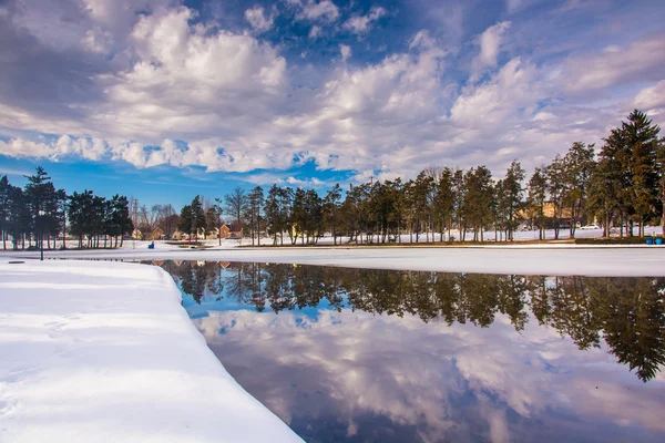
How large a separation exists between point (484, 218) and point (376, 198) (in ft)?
57.9

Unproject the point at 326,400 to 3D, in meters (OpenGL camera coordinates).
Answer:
(-0.08, -2.46, -4.67)

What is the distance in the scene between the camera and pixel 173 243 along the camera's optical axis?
7569 cm

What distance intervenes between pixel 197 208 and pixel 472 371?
80450 mm

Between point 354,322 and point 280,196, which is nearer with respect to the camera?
point 354,322

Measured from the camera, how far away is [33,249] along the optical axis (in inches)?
2206

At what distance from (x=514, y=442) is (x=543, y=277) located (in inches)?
557

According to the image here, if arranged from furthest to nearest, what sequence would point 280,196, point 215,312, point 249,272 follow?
point 280,196, point 249,272, point 215,312

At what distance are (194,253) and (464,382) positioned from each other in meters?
46.7

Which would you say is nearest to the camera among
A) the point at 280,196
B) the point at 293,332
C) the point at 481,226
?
the point at 293,332

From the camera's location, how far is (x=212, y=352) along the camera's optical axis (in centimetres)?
634

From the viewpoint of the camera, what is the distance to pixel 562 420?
4113 millimetres

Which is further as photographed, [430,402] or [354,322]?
[354,322]

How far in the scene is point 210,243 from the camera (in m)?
78.4

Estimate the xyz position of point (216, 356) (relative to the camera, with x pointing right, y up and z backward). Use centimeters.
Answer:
(-216, -251, -633)

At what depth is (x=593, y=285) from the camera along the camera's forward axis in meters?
13.1

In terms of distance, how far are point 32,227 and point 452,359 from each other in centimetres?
7571

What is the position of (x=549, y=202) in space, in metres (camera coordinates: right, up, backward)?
(34.71, 3.11, -54.41)

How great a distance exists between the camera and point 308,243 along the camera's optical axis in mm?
68375

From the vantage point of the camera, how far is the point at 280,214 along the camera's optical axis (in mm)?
66125

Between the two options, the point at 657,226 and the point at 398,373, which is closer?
the point at 398,373

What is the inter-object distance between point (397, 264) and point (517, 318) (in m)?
15.4

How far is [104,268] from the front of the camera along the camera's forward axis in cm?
2047
